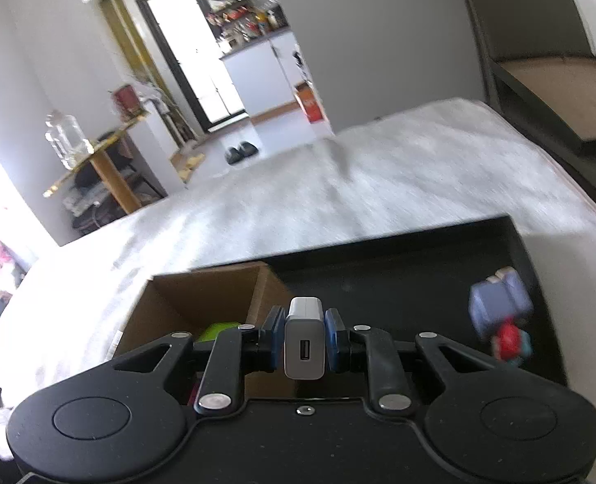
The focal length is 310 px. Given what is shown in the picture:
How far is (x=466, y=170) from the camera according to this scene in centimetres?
38.0

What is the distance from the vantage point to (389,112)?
141.7 centimetres

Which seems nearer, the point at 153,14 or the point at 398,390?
the point at 398,390

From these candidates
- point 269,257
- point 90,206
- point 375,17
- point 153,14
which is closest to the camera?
point 269,257

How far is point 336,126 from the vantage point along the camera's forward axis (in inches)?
59.01

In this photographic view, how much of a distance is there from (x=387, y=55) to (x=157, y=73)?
8.381ft

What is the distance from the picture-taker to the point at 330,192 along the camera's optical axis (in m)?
0.484

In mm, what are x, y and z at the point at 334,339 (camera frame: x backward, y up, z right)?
(-98, -33, 12)

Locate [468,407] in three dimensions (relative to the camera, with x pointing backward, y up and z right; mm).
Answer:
(-50, -35, 35)

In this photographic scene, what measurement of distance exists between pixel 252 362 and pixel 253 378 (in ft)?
0.364

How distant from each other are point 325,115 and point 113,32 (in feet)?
8.600

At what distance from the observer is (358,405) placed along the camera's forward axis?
5.7 cm

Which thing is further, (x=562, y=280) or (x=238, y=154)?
(x=238, y=154)

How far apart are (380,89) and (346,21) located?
385 mm

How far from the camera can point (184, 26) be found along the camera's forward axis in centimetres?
236.2

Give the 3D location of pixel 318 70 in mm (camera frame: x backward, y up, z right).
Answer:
(-1302, 824, 94)

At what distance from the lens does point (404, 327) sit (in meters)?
0.254

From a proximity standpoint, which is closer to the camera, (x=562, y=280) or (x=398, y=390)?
(x=398, y=390)

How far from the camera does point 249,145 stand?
2037 mm

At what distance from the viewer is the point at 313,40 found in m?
1.201

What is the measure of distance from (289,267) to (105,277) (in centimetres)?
49.2

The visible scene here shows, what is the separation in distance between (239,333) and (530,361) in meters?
0.230

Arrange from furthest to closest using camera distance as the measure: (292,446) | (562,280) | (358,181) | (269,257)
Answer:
(358,181) > (269,257) > (562,280) > (292,446)
